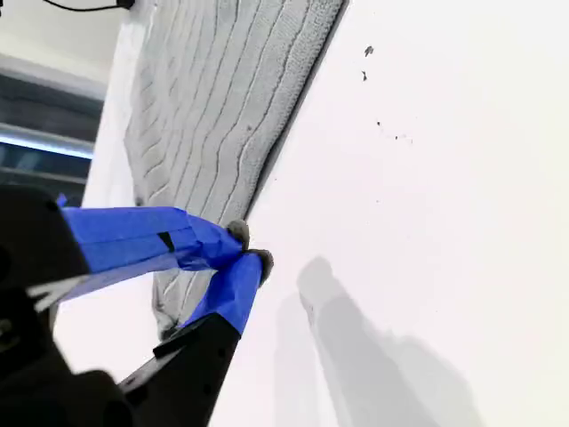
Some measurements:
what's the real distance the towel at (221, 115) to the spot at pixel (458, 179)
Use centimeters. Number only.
14.7

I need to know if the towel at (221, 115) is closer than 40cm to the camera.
yes

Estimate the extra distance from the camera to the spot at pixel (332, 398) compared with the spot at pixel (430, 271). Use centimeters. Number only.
2.6

